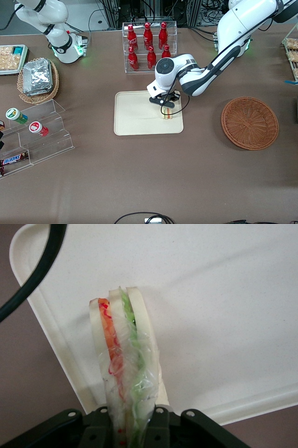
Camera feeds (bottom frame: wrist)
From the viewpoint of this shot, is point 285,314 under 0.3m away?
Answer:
Yes.
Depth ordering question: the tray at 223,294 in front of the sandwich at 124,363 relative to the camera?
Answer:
No.
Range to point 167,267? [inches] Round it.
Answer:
Around 7in.
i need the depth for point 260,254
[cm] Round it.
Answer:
Around 18cm.
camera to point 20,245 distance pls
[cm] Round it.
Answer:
Around 18cm.
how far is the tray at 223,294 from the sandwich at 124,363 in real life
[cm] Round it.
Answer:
Around 13cm.
